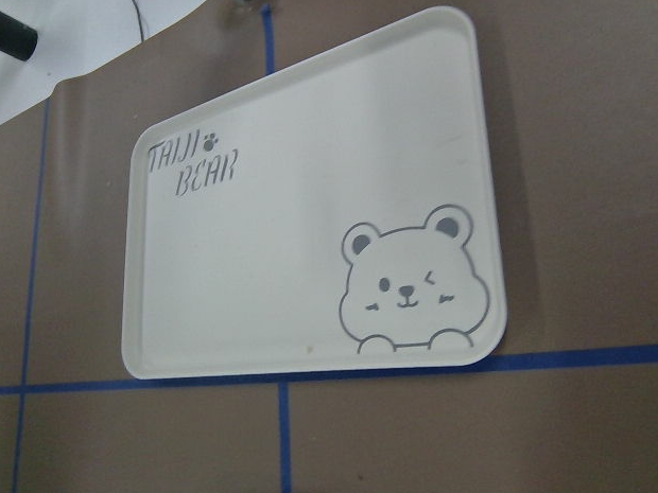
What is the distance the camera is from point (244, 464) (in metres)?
0.41

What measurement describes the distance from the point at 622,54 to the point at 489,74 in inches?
3.46

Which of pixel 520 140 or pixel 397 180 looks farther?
pixel 397 180

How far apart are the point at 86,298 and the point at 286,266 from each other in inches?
10.37

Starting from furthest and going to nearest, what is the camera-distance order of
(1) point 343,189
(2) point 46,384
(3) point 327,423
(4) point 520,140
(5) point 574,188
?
(2) point 46,384
(1) point 343,189
(3) point 327,423
(4) point 520,140
(5) point 574,188

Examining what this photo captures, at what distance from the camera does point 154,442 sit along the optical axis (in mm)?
462

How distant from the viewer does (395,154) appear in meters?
0.40

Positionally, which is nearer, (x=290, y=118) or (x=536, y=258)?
(x=536, y=258)

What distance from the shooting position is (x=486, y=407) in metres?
0.34

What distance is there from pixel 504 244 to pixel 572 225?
0.04 meters

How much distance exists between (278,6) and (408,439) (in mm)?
423

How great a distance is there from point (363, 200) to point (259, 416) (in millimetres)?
201

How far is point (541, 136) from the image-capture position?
34.9 cm

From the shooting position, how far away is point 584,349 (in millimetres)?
315

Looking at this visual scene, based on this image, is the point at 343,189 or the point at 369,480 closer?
the point at 369,480

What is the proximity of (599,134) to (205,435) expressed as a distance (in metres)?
0.40

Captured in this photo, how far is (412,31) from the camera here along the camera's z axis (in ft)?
1.35

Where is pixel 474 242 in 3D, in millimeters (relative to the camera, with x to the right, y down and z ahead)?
(106, -3, 357)

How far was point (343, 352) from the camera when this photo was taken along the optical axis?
15.28 inches

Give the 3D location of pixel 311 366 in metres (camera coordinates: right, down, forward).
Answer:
(-0.014, 0.097, 0.399)

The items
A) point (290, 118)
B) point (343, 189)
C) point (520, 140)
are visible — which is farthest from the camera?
point (290, 118)

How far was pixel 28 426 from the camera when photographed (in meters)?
0.55

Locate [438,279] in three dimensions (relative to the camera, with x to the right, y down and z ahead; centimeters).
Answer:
(8.1, 2.4, 36.4)
